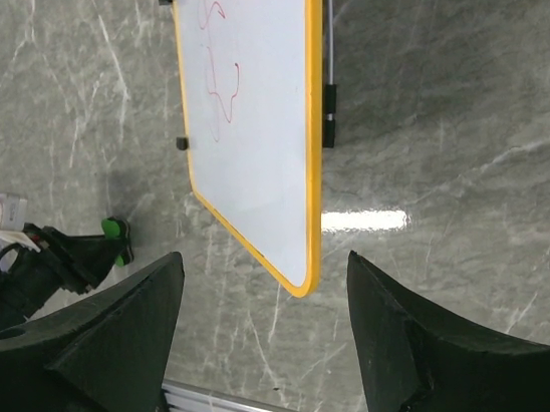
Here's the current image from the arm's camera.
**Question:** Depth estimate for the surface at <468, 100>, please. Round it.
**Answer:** About 31 centimetres.

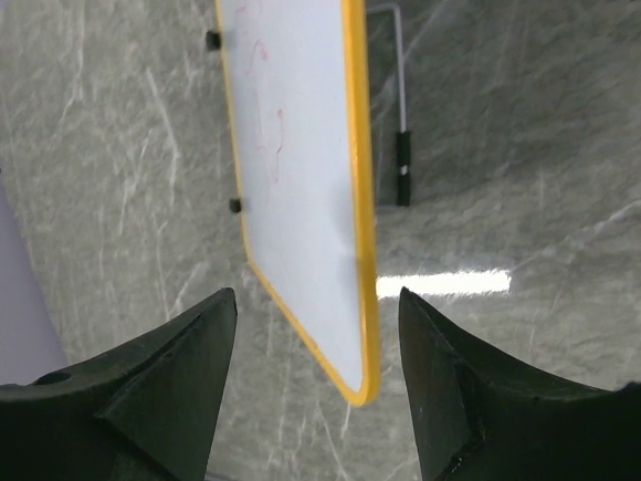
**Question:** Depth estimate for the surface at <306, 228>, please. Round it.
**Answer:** About 21 centimetres.

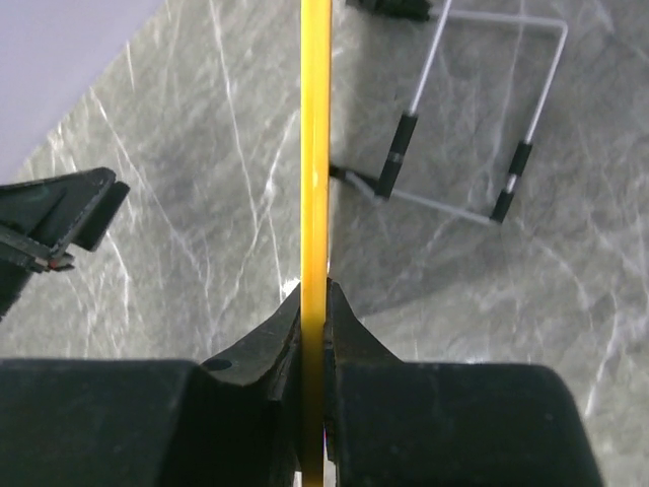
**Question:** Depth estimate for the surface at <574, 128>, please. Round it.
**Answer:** About 29 centimetres.

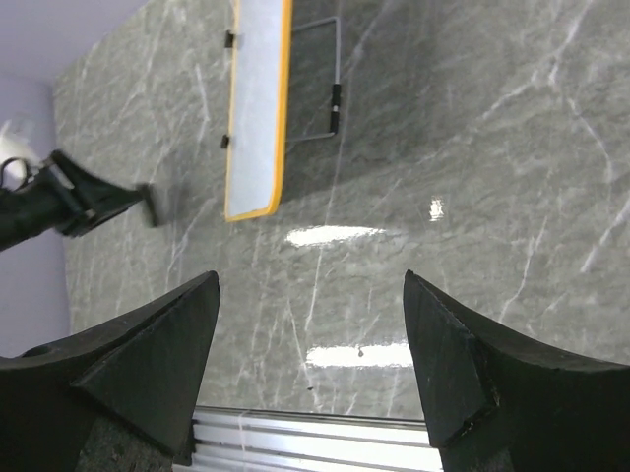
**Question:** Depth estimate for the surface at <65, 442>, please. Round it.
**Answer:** About 7 centimetres.

